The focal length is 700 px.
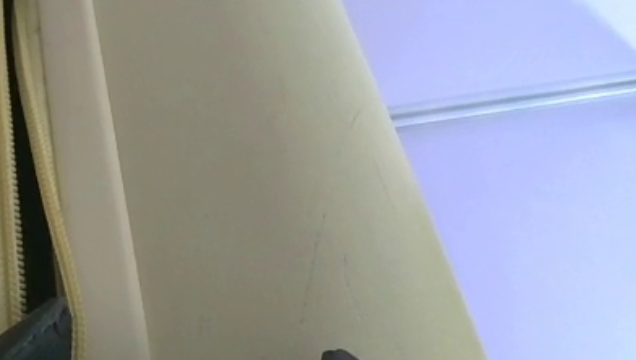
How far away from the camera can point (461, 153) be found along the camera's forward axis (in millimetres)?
1050

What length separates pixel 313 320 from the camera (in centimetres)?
15.2

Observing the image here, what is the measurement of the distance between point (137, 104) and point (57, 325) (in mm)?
65

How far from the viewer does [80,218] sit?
5.93 inches

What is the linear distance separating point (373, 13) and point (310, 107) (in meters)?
0.595

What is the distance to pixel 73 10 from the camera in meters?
0.183

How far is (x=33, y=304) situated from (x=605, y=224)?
39.88 inches

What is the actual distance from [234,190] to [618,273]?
0.979 m

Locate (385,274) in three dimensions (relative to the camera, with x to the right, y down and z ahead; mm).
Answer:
(15, 22, 163)

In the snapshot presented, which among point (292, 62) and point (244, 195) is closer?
point (244, 195)

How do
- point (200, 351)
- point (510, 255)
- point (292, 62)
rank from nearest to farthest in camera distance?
point (200, 351) < point (292, 62) < point (510, 255)

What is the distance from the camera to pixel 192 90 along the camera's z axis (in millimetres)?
178

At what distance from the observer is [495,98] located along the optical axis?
1039 millimetres

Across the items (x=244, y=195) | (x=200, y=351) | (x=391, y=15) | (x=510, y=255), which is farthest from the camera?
(x=510, y=255)

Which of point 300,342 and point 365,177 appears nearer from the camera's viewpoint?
point 300,342

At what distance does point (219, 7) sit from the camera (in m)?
0.194

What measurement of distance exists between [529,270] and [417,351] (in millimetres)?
920

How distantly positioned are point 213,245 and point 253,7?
2.93 inches

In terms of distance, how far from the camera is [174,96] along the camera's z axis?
0.176 metres

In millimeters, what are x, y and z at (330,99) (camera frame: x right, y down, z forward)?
(2, -20, 188)

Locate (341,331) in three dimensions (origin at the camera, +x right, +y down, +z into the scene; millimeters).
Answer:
(5, 33, 152)

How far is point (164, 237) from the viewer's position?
0.154m

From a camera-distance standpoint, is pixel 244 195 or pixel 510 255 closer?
pixel 244 195
